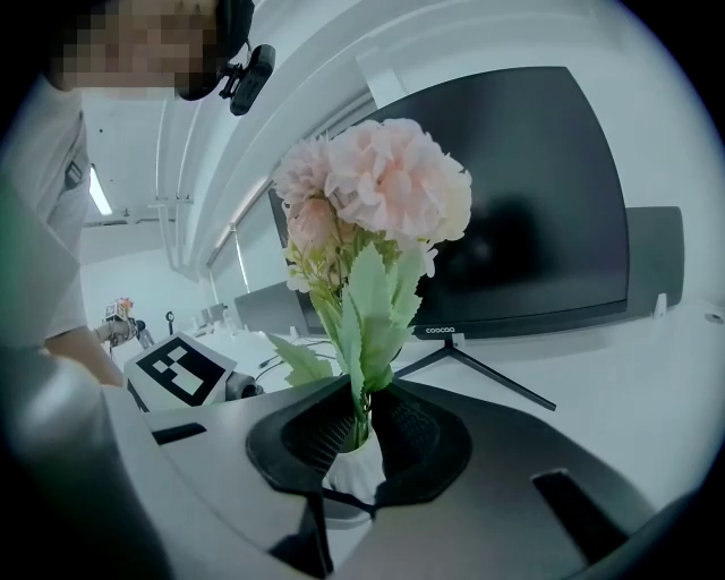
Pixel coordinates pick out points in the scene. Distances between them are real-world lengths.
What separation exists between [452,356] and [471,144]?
1.171ft

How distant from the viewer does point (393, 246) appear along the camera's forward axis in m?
0.088

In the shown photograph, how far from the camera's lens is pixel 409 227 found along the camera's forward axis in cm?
7.7

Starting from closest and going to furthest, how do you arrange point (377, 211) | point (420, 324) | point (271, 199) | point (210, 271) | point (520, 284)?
1. point (377, 211)
2. point (520, 284)
3. point (420, 324)
4. point (271, 199)
5. point (210, 271)

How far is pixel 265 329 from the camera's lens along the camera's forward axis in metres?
0.856

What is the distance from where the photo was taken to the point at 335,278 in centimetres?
9.8

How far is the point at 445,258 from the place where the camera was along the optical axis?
0.222 m

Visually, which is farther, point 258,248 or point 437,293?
point 258,248

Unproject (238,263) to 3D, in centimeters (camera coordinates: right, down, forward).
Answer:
(-129.7, -27.0, 153.2)

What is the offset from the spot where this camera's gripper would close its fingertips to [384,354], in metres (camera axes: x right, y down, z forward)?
(0.017, -0.021, -0.024)

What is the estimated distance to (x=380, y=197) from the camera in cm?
7.4

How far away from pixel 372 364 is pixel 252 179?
1.443 m

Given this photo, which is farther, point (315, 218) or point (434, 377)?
point (434, 377)

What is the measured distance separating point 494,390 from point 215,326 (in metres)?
1.882

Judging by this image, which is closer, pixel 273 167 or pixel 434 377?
pixel 434 377

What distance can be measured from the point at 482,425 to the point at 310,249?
0.113 m

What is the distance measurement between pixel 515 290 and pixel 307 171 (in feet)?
0.857

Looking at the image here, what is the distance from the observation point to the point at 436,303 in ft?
0.812

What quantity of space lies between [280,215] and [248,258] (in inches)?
52.44

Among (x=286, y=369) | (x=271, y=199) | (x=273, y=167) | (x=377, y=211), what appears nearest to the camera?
(x=377, y=211)

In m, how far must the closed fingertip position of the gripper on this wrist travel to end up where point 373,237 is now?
0.083

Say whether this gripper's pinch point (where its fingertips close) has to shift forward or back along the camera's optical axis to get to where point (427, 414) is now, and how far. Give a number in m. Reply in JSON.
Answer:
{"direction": "back", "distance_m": 0.050}

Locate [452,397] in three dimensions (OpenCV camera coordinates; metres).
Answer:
(0.038, 0.047, 0.062)

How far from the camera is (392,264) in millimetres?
90

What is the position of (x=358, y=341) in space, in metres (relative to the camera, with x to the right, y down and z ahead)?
(-0.002, 0.025, 0.078)

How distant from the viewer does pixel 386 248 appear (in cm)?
8.9

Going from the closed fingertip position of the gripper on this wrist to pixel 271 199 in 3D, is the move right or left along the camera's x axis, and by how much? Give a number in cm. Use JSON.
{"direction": "left", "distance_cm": 20.9}
